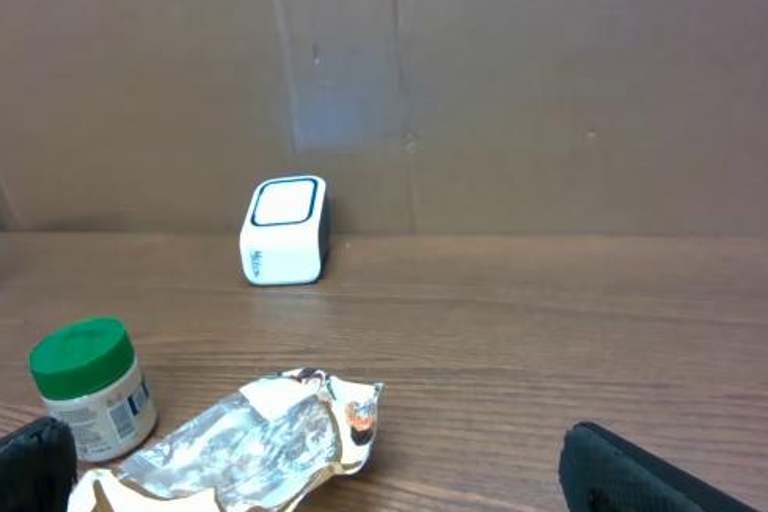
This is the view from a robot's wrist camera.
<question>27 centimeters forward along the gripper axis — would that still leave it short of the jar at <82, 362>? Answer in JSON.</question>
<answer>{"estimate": false}</answer>
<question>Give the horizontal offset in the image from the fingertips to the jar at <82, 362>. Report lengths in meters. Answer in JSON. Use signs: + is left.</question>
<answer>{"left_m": 0.156}</answer>
